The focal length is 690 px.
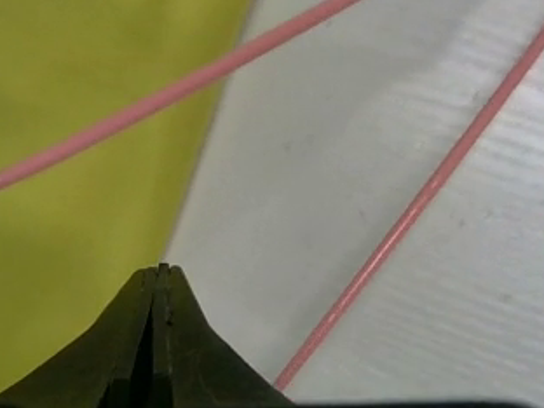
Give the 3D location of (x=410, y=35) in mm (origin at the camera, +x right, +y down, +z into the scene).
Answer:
(46, -57, 238)

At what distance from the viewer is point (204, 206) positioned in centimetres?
24.5

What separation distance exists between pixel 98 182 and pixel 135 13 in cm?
6.1

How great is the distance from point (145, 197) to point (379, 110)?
84mm

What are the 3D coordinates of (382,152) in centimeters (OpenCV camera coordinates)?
(3.6, -1.7, 23.6)

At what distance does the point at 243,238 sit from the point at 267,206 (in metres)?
0.014

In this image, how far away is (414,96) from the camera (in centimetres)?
23.5

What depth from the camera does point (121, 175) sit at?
237 mm

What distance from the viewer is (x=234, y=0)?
23.0 centimetres

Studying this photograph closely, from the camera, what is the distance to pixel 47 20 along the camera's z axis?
0.799 feet

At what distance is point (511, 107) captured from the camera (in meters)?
0.230

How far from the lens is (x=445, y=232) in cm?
23.0

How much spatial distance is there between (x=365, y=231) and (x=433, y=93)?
1.99 inches

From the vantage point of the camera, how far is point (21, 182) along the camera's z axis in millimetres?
242

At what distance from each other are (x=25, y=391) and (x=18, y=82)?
189 mm

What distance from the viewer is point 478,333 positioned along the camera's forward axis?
0.225 metres

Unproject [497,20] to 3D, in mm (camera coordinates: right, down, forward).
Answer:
(73, -60, 233)
